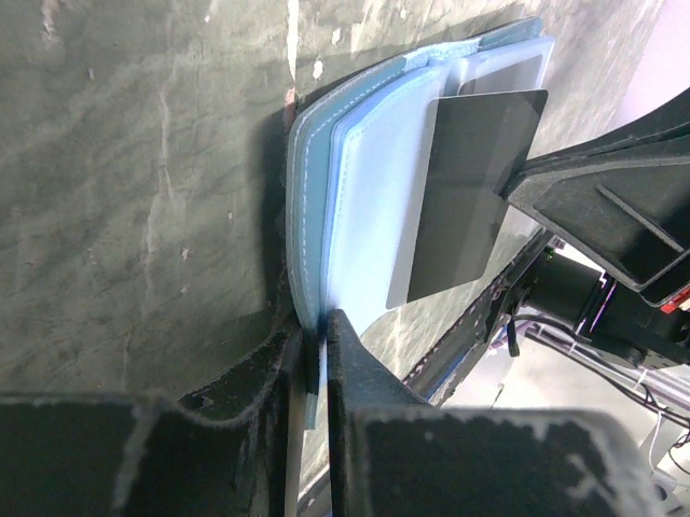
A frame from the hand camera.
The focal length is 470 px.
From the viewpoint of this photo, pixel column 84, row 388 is 0.093 m away.
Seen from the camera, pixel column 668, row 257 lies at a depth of 0.197 m.
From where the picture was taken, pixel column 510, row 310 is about 0.448 m away.
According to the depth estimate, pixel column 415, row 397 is 0.078 m from the camera.
